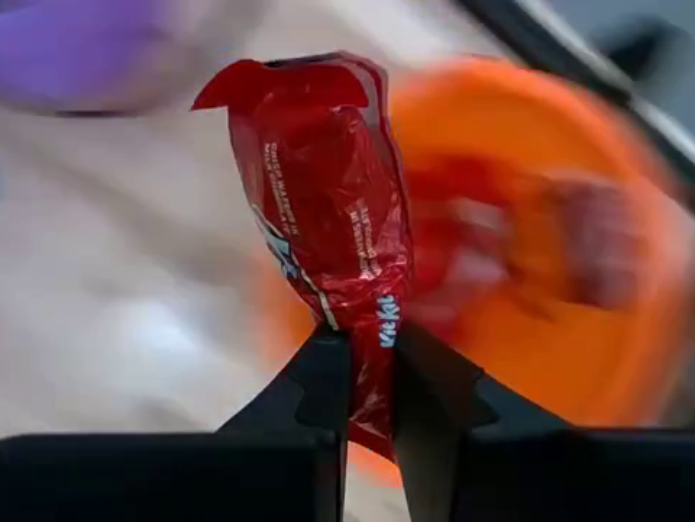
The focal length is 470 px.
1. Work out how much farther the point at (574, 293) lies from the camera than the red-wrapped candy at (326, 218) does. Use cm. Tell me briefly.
15.9 centimeters more distance.
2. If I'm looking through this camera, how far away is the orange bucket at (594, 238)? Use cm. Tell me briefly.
22.9 centimeters from the camera.
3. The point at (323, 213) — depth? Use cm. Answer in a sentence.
It's 8.5 centimeters away.
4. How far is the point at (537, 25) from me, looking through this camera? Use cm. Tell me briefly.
Roughly 31.1 centimeters from the viewpoint.
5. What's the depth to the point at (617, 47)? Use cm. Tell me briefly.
Somewhere near 32.8 centimeters.
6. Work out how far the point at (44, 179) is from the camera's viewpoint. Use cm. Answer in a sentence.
The depth is 26.8 centimeters.
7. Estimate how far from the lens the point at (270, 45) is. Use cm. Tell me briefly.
About 29.0 centimeters from the camera.
